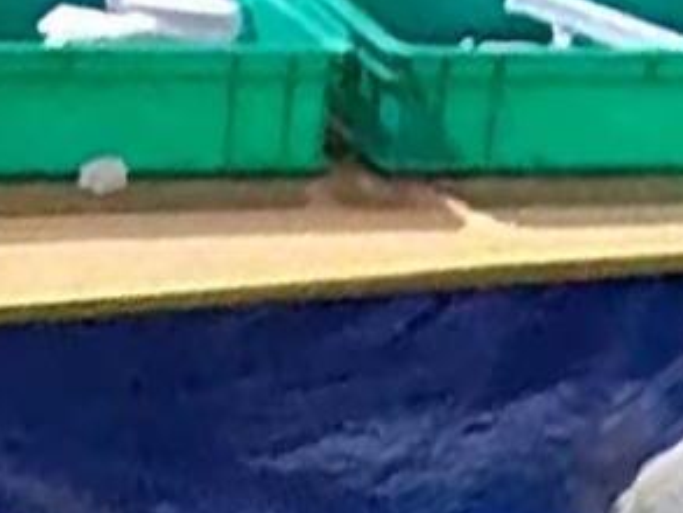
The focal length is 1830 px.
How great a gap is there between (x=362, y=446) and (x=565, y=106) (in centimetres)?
23.8

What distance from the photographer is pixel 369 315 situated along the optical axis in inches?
38.76

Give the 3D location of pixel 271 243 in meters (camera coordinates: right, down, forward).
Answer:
(-0.036, -0.007, 0.935)

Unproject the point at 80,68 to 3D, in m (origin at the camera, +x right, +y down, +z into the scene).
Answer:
(-0.148, -0.107, 1.032)

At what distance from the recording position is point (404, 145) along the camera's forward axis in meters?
1.085

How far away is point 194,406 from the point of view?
998 mm

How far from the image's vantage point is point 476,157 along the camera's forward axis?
3.610ft

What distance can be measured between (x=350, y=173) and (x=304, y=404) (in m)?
0.146

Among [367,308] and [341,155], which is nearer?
[367,308]

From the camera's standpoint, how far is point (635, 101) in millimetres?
1123

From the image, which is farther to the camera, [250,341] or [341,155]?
[341,155]

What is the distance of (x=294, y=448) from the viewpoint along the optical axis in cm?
103.9

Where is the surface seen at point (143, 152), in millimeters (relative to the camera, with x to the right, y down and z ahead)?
(-112, -59, 1028)

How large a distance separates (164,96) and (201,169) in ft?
0.158

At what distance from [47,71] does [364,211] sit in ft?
0.646

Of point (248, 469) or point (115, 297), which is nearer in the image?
point (115, 297)

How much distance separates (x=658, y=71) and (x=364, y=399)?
0.895ft

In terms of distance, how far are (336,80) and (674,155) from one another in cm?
23.4

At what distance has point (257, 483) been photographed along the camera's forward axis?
3.443 ft

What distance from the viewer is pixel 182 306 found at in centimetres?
91.5

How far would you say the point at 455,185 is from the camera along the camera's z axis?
1.075 m
